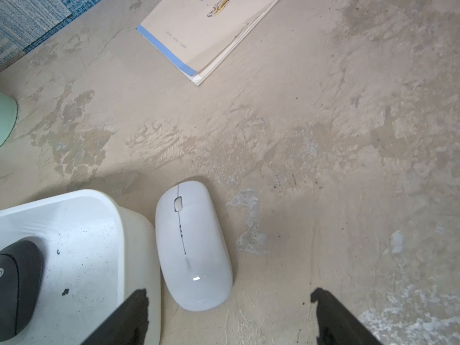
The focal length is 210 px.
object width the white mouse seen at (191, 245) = 6 cm
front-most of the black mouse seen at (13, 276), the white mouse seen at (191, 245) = The white mouse
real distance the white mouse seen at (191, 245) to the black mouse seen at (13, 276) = 22 cm
